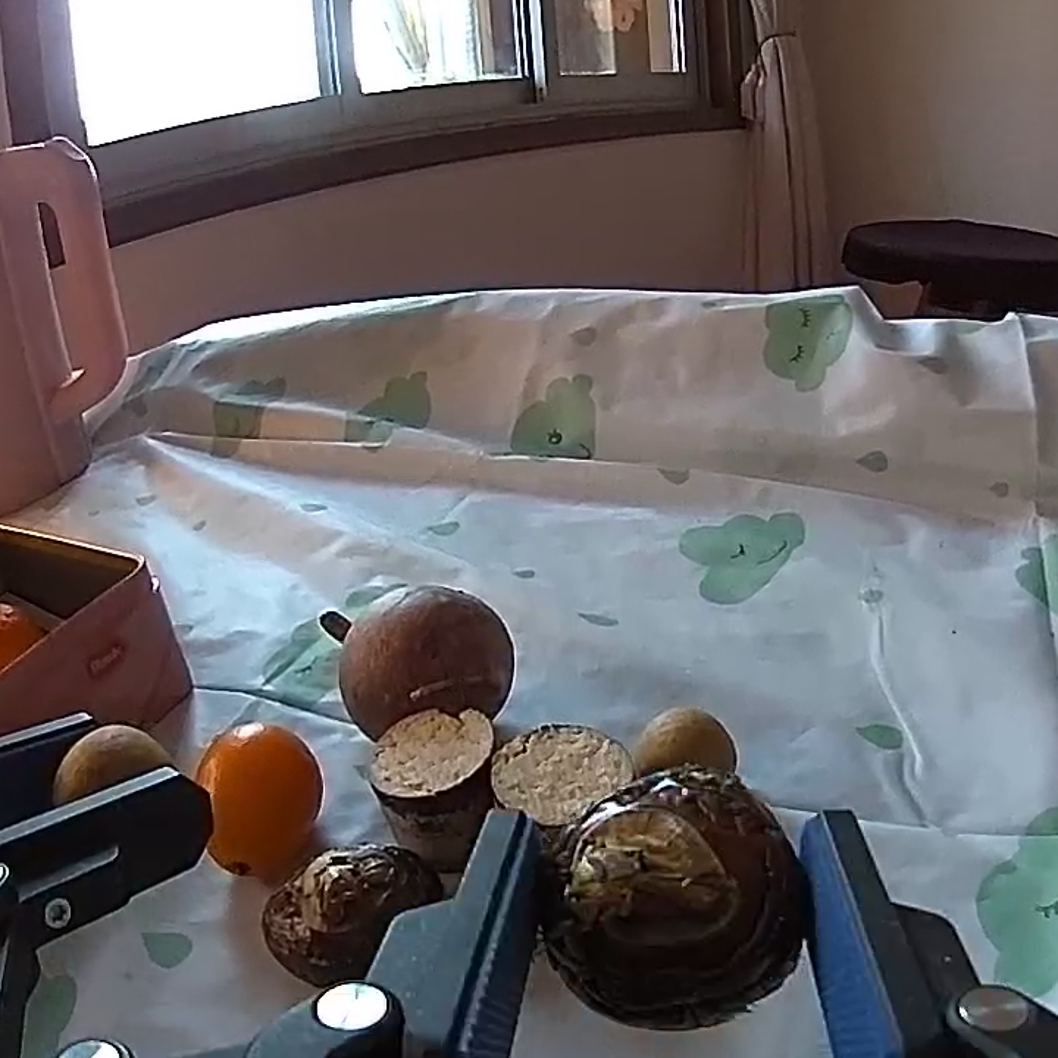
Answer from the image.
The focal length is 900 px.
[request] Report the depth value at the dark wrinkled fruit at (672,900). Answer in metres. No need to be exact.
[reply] I'd estimate 0.11 metres.
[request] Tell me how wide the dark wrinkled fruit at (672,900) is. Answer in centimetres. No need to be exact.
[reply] Just about 3 centimetres.
